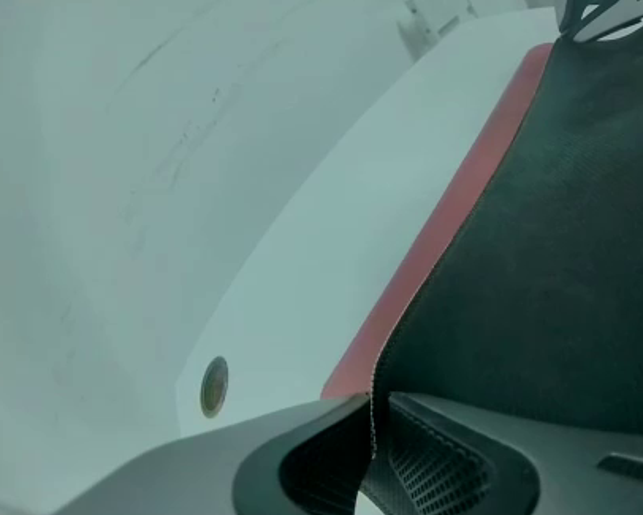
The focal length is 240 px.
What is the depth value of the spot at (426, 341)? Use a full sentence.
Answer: Seen from the camera, the spot at (426, 341) lies at a depth of 10.6 centimetres.
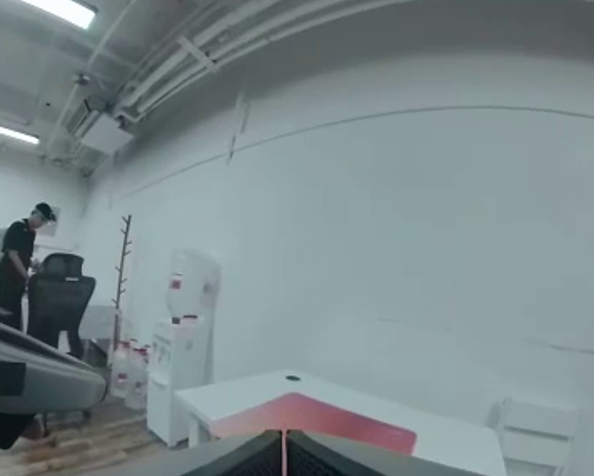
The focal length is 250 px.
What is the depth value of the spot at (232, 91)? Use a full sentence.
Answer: Seen from the camera, the spot at (232, 91) lies at a depth of 227.0 centimetres.
